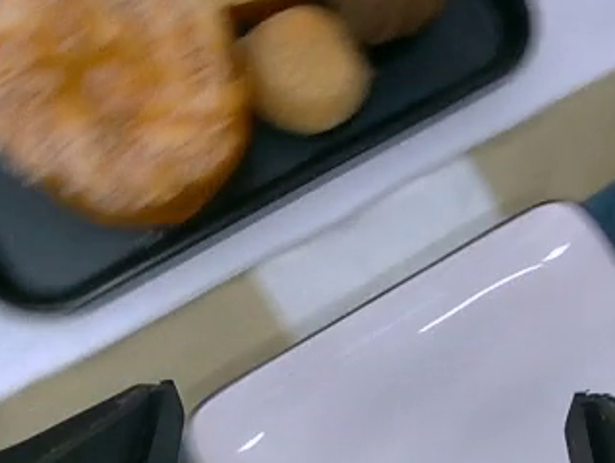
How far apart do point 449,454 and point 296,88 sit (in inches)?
8.20

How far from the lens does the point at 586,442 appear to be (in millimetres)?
136

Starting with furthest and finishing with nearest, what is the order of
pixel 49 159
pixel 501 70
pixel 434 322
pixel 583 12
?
1. pixel 583 12
2. pixel 501 70
3. pixel 434 322
4. pixel 49 159

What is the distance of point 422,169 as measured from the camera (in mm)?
441

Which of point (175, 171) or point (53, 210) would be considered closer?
point (175, 171)

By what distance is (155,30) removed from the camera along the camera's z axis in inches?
14.26

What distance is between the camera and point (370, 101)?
1.467 ft

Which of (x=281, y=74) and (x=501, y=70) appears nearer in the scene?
(x=281, y=74)

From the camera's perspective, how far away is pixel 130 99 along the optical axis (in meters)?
0.358

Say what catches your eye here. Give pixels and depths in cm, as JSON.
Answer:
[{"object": "white plate", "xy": [439, 413], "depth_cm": 39.4}, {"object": "bread", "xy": [304, 68], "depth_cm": 41.0}, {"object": "big orange pastry", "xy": [101, 84], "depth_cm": 35.7}, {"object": "black tray", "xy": [430, 68], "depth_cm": 45.5}]

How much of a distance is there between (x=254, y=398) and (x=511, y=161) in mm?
199

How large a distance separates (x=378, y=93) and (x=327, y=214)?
0.077m

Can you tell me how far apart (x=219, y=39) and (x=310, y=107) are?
6.5cm

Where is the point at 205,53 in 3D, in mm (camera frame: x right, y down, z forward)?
(-44, -79, 363)

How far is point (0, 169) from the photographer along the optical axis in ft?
1.381

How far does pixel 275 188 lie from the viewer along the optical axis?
0.414m

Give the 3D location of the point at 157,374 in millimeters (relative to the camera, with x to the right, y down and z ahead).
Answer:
(-76, 73, 393)

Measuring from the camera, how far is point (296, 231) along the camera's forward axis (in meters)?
0.427
